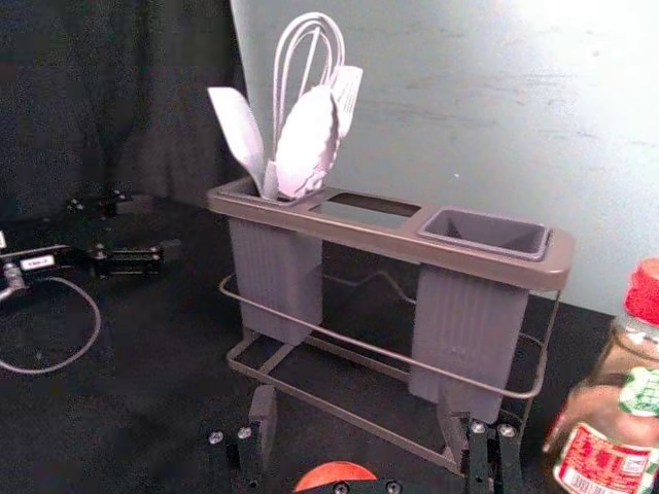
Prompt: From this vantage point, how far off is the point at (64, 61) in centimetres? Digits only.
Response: 68.2

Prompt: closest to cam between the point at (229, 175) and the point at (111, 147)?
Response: point at (111, 147)

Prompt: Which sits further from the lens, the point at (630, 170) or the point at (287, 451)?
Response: point at (630, 170)

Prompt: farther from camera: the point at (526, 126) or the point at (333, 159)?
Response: point at (526, 126)

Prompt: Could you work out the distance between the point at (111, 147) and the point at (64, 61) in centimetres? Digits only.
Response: 16.3

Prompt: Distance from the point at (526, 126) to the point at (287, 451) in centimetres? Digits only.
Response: 62.2

